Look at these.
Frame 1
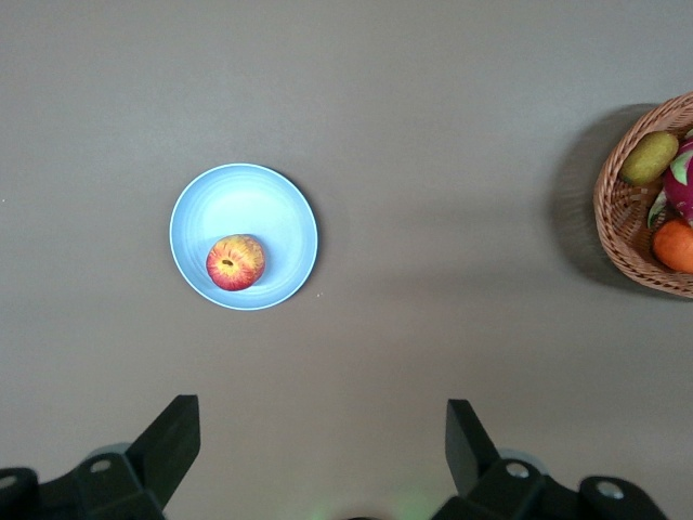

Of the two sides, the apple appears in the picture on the left.
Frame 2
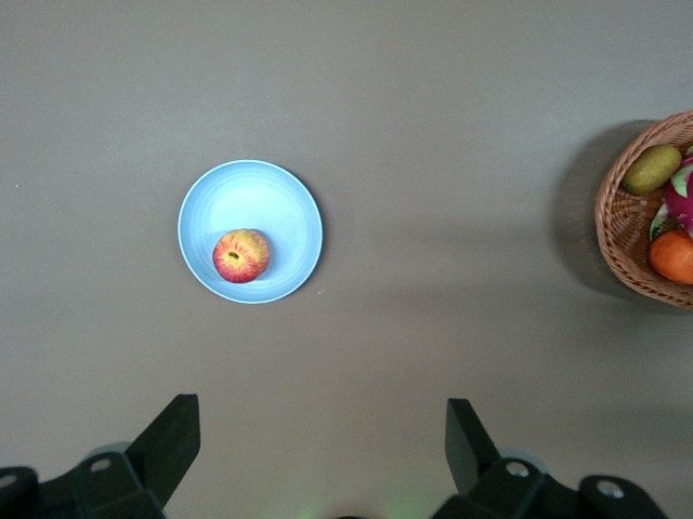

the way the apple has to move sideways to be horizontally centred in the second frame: right.
